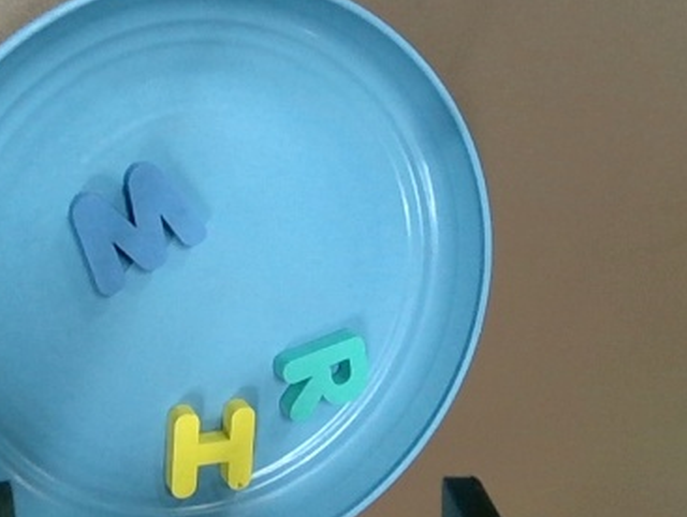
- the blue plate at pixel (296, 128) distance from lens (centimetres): 24.6
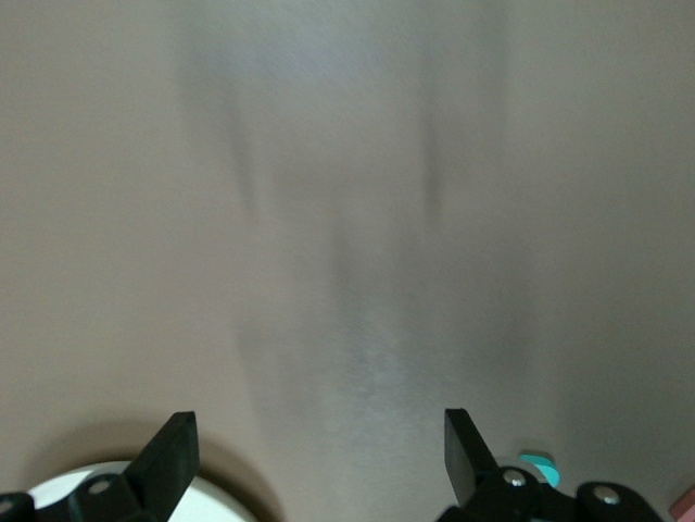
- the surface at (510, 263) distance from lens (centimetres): 22.8
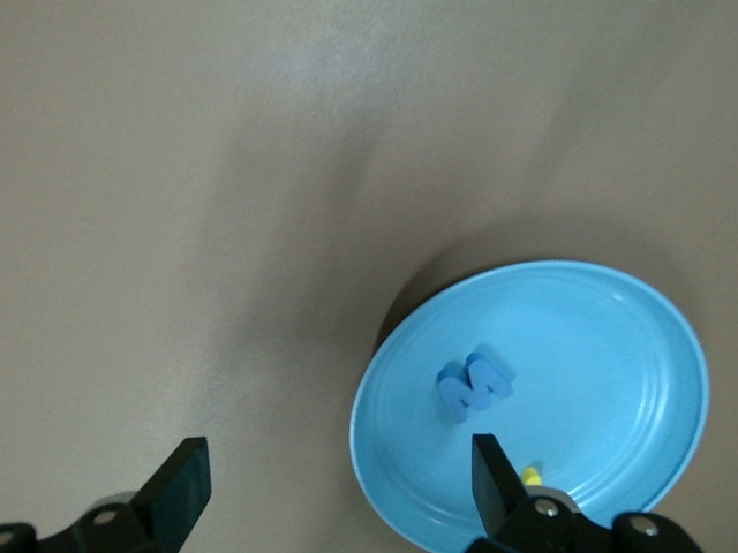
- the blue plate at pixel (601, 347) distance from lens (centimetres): 25.3
